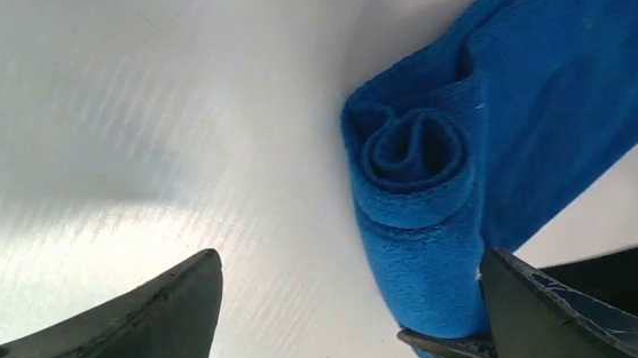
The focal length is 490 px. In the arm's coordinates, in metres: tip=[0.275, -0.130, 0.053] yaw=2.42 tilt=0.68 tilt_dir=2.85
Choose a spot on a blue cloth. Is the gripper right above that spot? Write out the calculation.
Blue cloth: pixel (501, 118)
Spot straight below the gripper: (277, 191)
Gap right in the image ≈ 0.111 m
Gap up in the image ≈ 0.001 m
Image right, in the arm's axes = (cos(yaw), sin(yaw)) = (cos(2.42), sin(2.42)) = (-0.751, 0.661)
Image up, in the arm's axes = (-sin(yaw), cos(yaw)) = (-0.661, -0.751)
Move = gap right × image right + gap up × image up = 0.111 × (-0.751, 0.661) + 0.001 × (-0.661, -0.751) = (-0.084, 0.073) m
Goal = tip + move = (0.275, -0.130) + (-0.084, 0.073) = (0.191, -0.057) m
Distance to move = √((-0.084)² + 0.073²) = 0.111 m
Lined up (within 0.02 m)? 0.111 ≥ 0.02, so no
